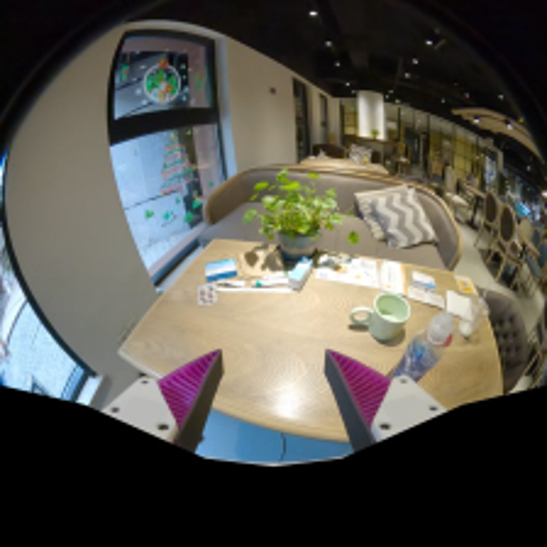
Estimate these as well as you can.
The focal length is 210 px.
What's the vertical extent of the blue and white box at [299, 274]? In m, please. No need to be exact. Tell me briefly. Its top is 0.04 m up.
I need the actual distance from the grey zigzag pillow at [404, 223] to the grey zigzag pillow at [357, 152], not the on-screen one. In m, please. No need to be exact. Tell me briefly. It's about 2.87 m.
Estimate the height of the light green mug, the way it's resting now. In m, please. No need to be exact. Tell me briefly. I'd say 0.08 m.
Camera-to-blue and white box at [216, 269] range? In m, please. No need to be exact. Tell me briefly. Somewhere near 0.70 m.
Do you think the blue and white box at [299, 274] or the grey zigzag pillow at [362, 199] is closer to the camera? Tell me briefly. The blue and white box is in front.
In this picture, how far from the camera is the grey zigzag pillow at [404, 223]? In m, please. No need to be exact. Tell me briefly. 1.18 m.
